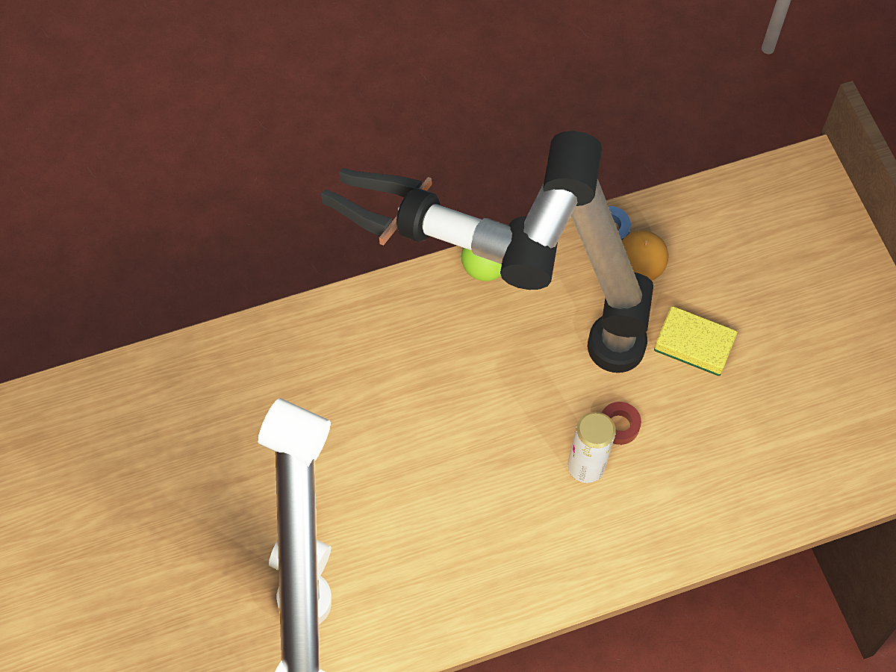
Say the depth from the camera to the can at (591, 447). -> From the lens, the can at (591, 447) is about 2.52 m away.
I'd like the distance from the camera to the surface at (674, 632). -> From where the picture was taken, the surface at (674, 632) is about 3.45 m away.
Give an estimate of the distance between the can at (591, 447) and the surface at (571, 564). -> The can at (591, 447) and the surface at (571, 564) are 0.18 m apart.
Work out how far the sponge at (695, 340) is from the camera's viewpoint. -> By my estimate, the sponge at (695, 340) is 2.71 m from the camera.
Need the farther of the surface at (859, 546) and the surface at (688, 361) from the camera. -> Out of the surface at (859, 546) and the surface at (688, 361), the one further from the camera is the surface at (859, 546).
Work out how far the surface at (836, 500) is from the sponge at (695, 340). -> Straight-line distance, the surface at (836, 500) to the sponge at (695, 340): 0.30 m.
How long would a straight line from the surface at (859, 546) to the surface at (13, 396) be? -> The surface at (13, 396) lies at a distance from the surface at (859, 546) of about 1.51 m.
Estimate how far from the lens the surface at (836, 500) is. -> From the viewpoint of this photo, the surface at (836, 500) is 2.63 m away.
